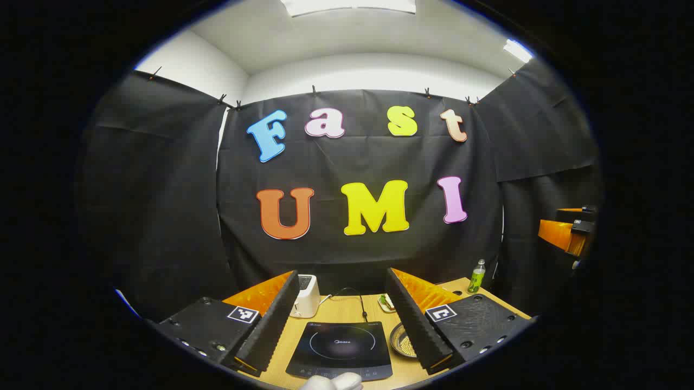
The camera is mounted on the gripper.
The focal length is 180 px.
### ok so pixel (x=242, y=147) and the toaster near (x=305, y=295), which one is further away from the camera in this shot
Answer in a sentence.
It's pixel (x=242, y=147).

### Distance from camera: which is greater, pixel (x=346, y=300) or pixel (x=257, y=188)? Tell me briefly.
Looks like pixel (x=257, y=188).

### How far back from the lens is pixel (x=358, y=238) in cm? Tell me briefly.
Estimated at 82.7 cm.

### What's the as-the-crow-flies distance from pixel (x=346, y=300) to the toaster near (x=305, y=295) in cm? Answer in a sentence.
It comes to 26.8 cm.

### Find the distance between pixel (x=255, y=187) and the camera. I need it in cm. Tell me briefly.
Depth: 82.2 cm.

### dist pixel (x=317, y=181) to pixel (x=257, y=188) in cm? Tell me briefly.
Around 32.5 cm, point to point.

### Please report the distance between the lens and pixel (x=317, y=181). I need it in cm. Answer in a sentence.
Pixel (x=317, y=181) sits about 84.9 cm away.

